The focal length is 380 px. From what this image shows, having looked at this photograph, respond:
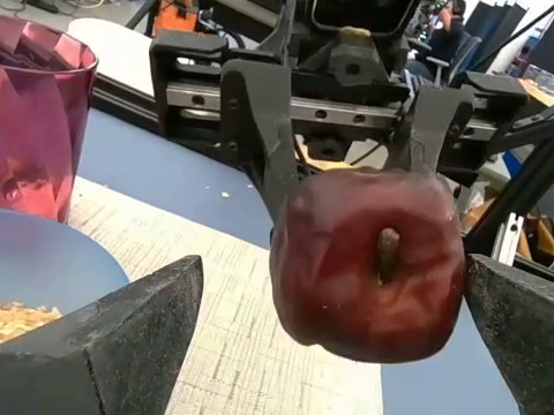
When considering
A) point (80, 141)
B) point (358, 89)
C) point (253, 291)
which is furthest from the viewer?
point (253, 291)

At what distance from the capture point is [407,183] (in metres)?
0.101

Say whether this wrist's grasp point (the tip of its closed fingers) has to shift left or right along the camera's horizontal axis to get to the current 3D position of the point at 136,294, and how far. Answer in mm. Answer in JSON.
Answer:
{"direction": "left", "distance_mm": 47}

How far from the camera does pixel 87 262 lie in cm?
25.4

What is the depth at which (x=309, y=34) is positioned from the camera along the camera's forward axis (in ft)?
0.616

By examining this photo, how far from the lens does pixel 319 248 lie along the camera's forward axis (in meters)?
0.098

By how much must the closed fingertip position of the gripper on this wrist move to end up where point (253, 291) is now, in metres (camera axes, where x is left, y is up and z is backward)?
(0.039, -0.061, -0.256)

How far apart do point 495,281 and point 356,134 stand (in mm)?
130

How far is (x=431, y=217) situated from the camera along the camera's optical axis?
0.097 meters

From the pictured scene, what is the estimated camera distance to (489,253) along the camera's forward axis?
51.8cm

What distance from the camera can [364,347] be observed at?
0.319 ft

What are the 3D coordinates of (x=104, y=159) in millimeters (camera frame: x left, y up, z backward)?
(203, 57, -453)

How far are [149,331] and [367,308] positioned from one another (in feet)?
0.173

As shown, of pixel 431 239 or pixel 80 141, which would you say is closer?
pixel 431 239

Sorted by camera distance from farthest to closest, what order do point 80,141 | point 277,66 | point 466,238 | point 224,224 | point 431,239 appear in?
point 466,238, point 224,224, point 80,141, point 277,66, point 431,239

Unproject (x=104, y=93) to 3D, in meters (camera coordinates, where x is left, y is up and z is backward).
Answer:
(0.247, 0.164, -0.551)

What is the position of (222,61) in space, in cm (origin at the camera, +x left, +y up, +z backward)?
(2.7, 7.2, -18.7)

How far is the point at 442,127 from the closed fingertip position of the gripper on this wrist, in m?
0.106

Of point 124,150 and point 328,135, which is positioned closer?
point 328,135

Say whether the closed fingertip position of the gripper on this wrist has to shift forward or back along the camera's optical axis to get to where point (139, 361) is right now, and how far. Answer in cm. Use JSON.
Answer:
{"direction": "back", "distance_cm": 3.2}

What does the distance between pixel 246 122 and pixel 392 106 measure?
0.081 m

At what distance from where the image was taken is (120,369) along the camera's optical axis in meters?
0.070

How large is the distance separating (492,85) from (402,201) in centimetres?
13.2

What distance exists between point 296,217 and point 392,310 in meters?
0.036

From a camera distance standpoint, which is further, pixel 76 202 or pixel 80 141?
pixel 76 202

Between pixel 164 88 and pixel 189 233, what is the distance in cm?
23.6

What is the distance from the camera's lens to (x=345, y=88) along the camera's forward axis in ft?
0.625
